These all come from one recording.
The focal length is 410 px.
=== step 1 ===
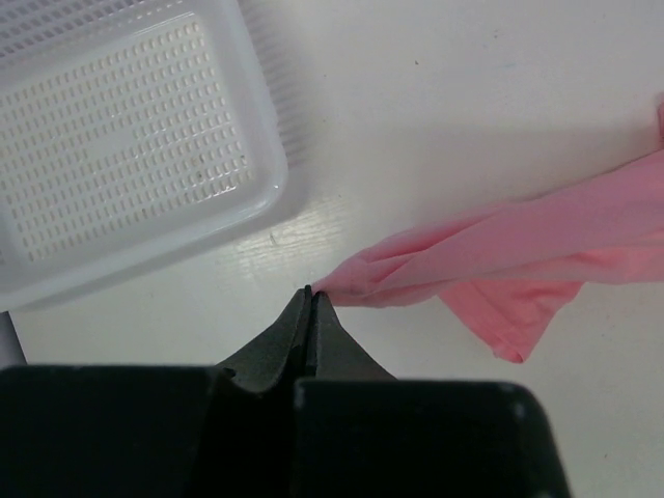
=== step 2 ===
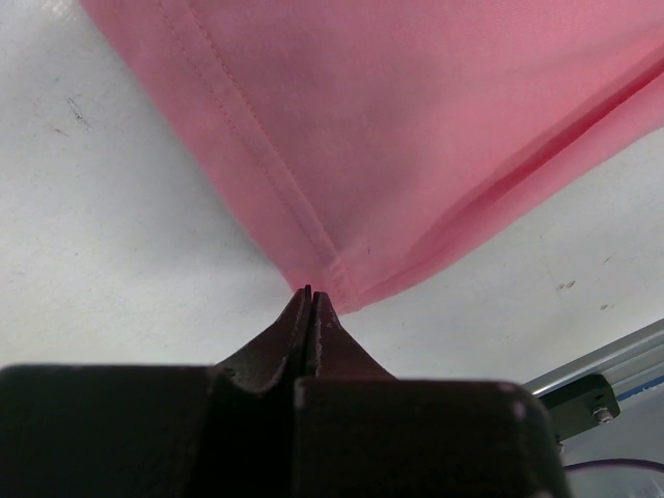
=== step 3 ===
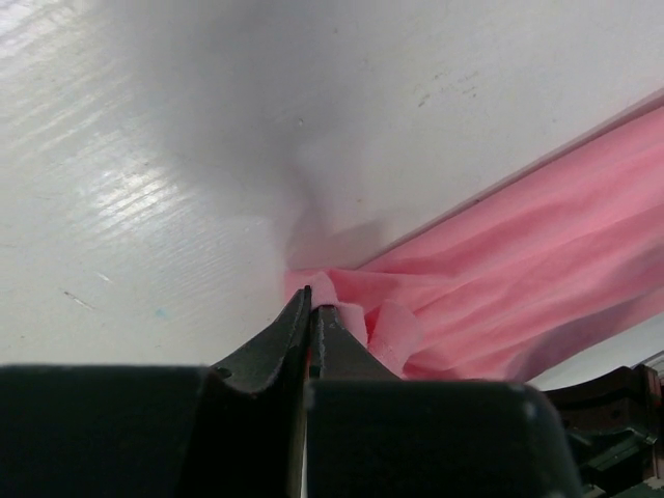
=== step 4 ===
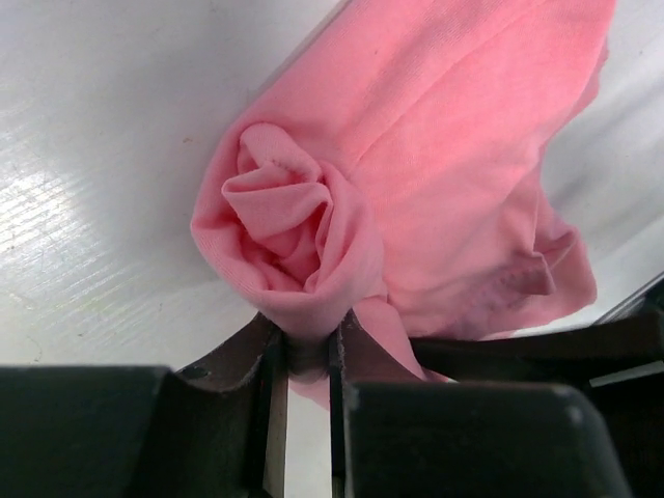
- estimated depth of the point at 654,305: 43.4 cm.
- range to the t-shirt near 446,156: 15.2 cm.
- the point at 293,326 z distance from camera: 11.4 cm.
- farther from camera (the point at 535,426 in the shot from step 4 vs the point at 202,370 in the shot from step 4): The point at 202,370 in the shot from step 4.
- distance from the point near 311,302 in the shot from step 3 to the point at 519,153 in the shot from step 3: 13.0 cm.
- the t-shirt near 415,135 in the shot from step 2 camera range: 13.0 cm.
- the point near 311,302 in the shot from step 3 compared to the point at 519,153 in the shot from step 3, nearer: The point near 311,302 in the shot from step 3.
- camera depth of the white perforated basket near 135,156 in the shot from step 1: 41.6 cm.
